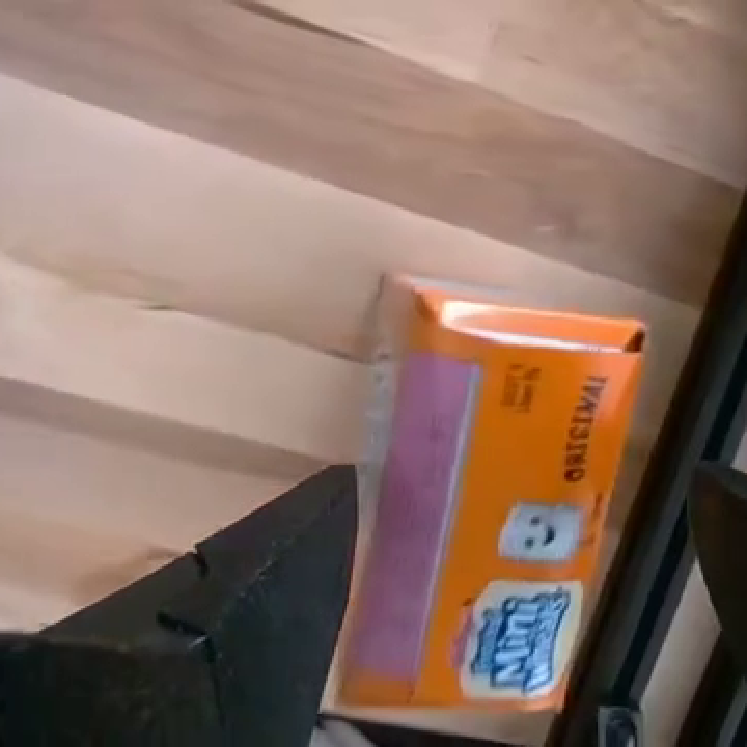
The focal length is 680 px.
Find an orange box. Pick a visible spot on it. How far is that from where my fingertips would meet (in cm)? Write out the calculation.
Where the fingertips would meet: pixel (534, 491), depth: about 10.9 cm
Orange box: pixel (517, 376), depth: about 10.9 cm
Forward = object depth - fingertip depth = 10.9 - 10.9 = 0.0 cm
Right of the fingertips: about -0.3 cm
Down from the fingertips: about -1.8 cm
Total distance = sqrt(forward^2 + right^2 + down^2) = sqrt(0.0^2 + (-0.3)^2 + (-1.8)^2) = 1.8 cm
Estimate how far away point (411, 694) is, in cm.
11.4
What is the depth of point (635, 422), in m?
0.253
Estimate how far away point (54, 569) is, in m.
0.228
